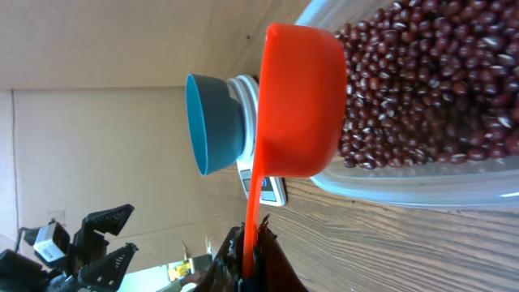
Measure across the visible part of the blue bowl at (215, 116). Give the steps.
Real size ≈ 13.9 cm
Edges: (209, 77), (222, 168)
Size in the image = √((222 − 209)² + (168 − 77)²) = 92 px
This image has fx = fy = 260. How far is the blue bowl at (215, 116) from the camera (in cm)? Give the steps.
Depth = focal length × real size / size in the image = 260 × 13.9 / 92 = 39.3 cm
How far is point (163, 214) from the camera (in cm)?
114.3
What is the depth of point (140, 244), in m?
1.092
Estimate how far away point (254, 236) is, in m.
0.078
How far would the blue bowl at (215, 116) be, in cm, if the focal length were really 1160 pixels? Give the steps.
Depth = focal length × real size / size in the image = 1160 × 13.9 / 92 = 175.3 cm
